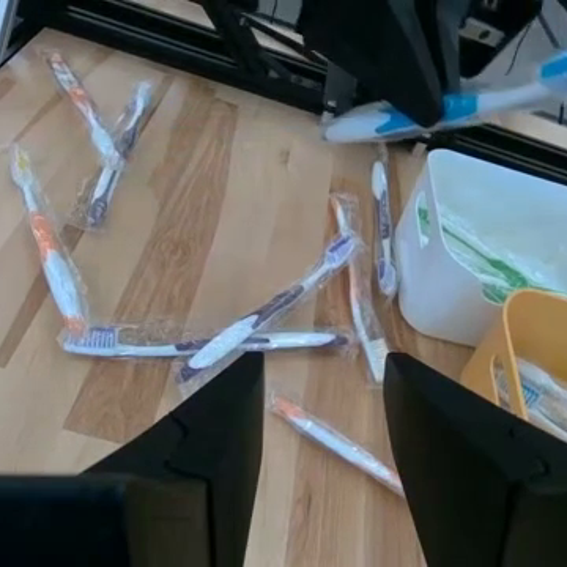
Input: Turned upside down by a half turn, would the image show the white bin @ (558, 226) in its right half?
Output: No.
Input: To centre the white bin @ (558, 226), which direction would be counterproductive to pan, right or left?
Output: Left.
